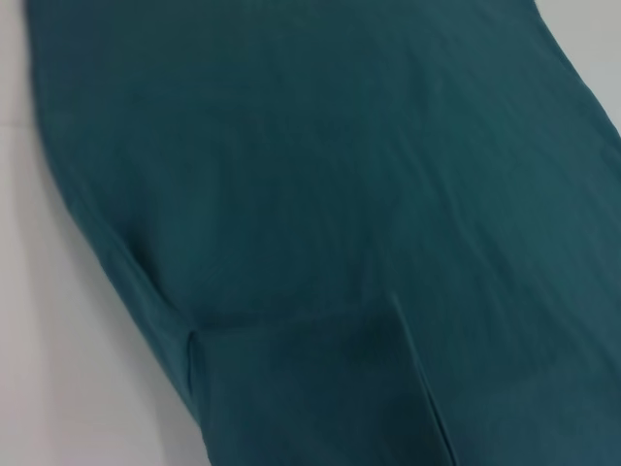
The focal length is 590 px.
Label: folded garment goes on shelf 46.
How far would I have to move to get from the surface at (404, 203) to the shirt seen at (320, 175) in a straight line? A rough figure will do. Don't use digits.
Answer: six centimetres
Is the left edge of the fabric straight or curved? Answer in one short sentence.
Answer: The left edge of the fabric is curved.
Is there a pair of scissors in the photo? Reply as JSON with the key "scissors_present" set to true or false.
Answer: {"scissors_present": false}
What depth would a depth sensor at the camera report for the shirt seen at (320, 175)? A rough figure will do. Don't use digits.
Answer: thirty-six centimetres
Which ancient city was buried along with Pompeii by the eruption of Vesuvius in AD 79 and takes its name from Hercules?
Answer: Herculaneum
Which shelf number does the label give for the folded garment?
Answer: Shelf 46
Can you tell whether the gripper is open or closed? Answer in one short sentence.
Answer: No, the gripper's fingers aren't visible in the photo.
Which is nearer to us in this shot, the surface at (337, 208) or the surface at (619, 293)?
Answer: the surface at (337, 208)
